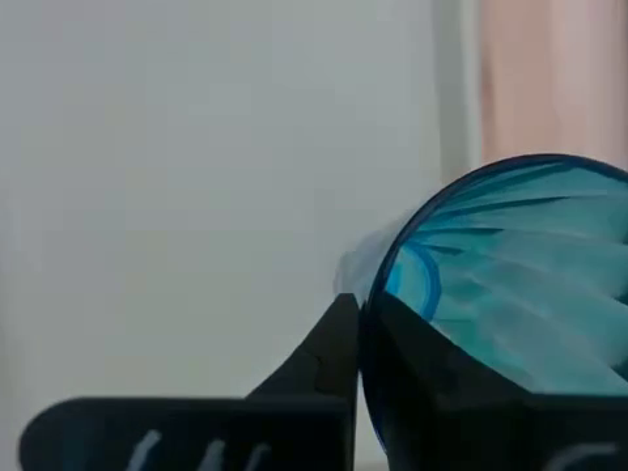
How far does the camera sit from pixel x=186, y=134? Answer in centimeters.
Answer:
It's 28.1 centimeters away.
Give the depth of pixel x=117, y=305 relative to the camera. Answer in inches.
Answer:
I'd estimate 11.3 inches.
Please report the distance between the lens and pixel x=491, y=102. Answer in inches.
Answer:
Roughly 11.9 inches.
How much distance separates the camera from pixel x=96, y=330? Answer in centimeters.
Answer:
The depth is 28.7 centimeters.
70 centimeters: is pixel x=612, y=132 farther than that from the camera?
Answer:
no
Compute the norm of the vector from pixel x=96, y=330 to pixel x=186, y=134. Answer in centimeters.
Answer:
Estimated: 14.7 centimeters.
